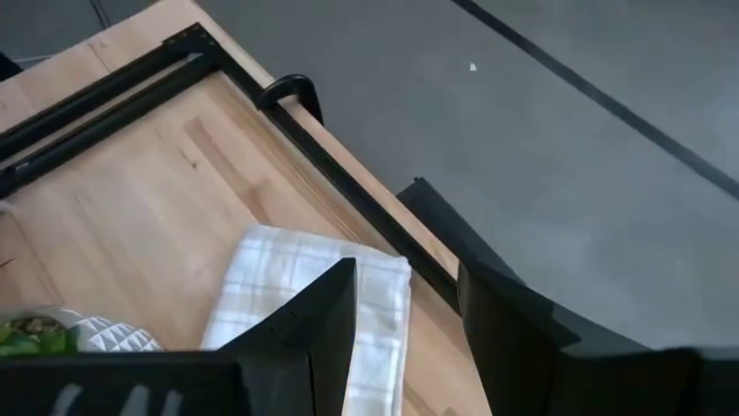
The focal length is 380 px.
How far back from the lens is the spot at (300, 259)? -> about 397 millimeters
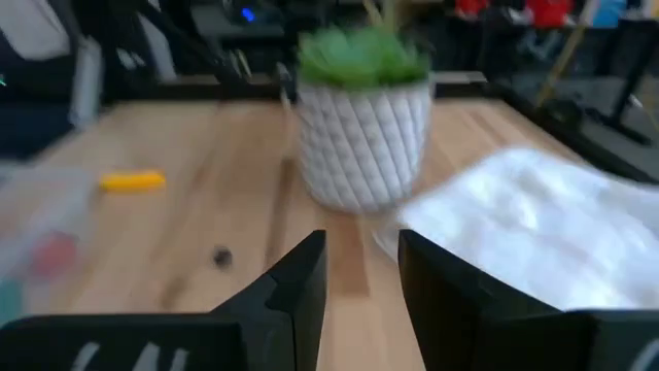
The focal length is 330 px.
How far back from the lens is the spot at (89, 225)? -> about 326 millimeters
